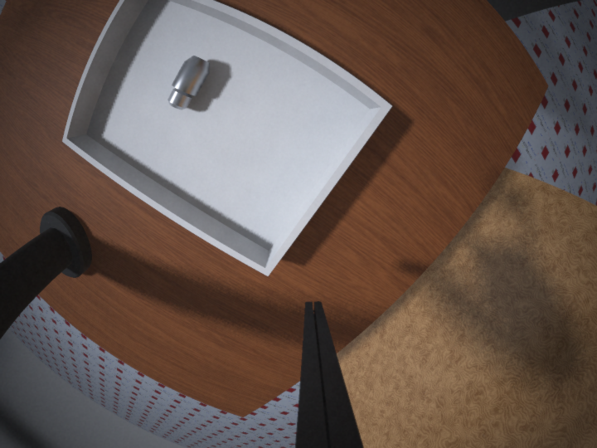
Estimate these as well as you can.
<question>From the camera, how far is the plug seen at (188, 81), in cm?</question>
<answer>14.3</answer>
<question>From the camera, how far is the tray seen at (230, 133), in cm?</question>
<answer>17.9</answer>
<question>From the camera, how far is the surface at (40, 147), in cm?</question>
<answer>17.2</answer>
